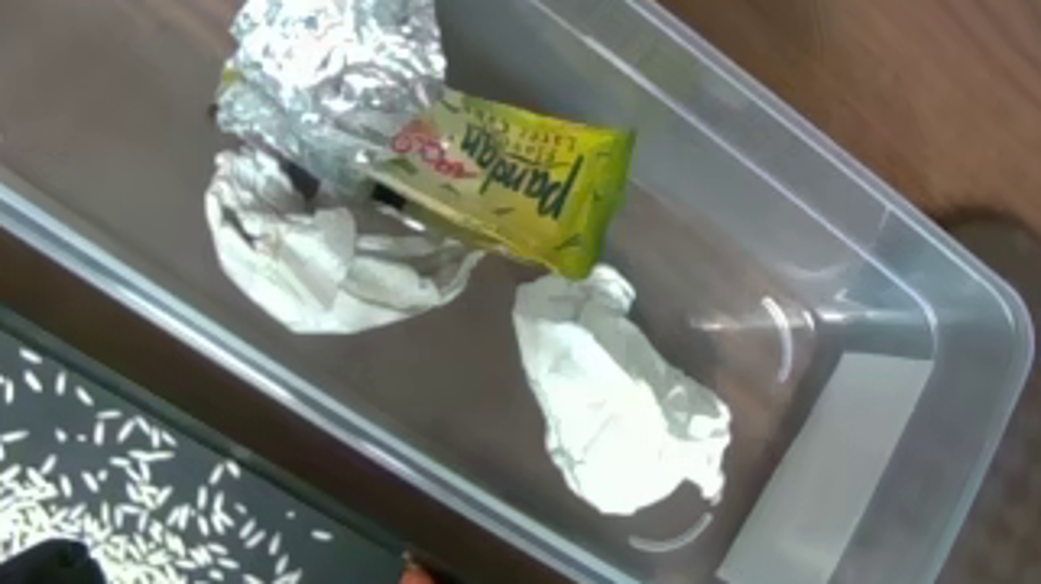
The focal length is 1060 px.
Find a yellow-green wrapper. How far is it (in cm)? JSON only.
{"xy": [517, 173], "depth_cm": 32.2}
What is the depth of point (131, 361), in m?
0.317
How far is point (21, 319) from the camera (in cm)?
30.5
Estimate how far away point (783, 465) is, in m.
0.372
